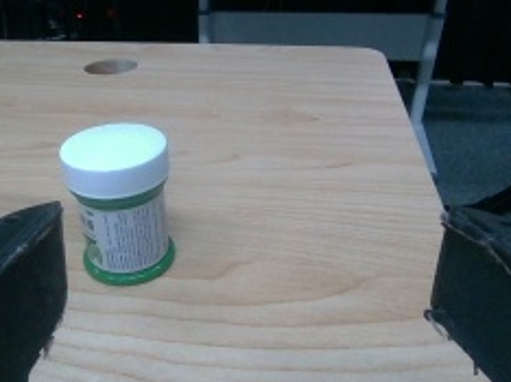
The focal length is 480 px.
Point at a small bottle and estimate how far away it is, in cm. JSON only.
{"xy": [114, 153], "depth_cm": 17.2}
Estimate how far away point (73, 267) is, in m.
0.203
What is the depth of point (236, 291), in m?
0.187
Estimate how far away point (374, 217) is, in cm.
22.6
